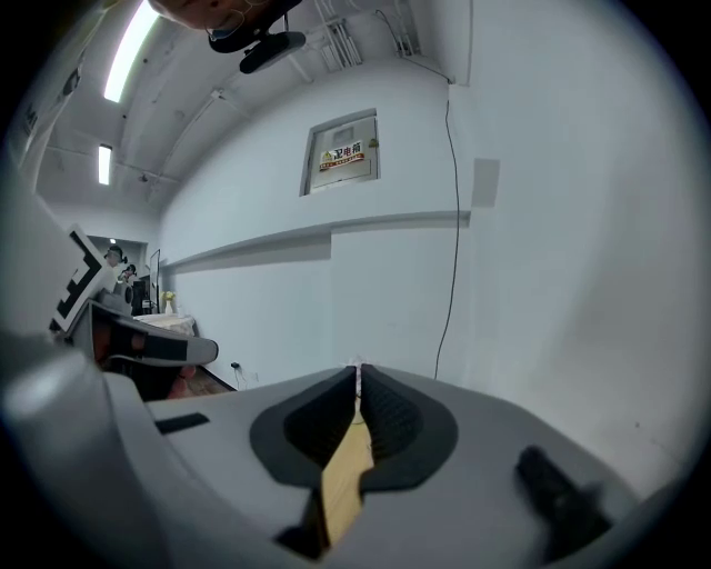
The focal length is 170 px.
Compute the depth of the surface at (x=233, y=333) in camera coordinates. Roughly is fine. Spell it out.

fifty-five inches

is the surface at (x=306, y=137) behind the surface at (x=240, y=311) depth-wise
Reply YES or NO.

NO

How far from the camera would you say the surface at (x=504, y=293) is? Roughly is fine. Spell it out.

twenty inches

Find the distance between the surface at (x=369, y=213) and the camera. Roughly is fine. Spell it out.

twenty-nine inches

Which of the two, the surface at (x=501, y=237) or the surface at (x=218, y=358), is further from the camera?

the surface at (x=218, y=358)

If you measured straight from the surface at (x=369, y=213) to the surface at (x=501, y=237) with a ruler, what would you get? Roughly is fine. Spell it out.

twenty-two inches

